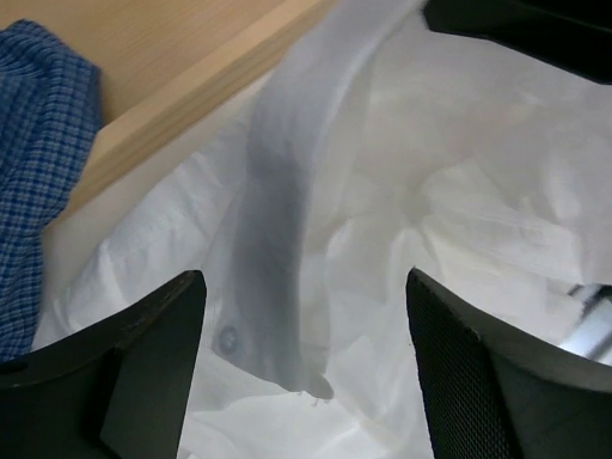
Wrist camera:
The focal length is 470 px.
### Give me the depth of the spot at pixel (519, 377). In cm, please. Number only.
7.0

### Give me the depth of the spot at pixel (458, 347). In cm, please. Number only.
9.8

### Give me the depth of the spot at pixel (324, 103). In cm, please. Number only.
13.6

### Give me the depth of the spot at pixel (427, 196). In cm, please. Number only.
31.1

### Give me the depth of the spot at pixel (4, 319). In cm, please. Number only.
30.1

